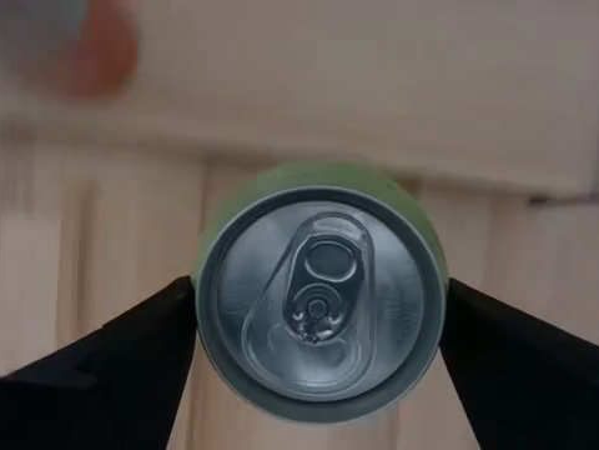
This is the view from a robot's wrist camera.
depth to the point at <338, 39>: 21.5 centimeters
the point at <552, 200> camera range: 25.5 centimeters
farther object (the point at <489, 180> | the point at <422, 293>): The point at <489, 180>
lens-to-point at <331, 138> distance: 21.2 centimeters
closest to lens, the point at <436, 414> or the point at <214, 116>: The point at <214, 116>
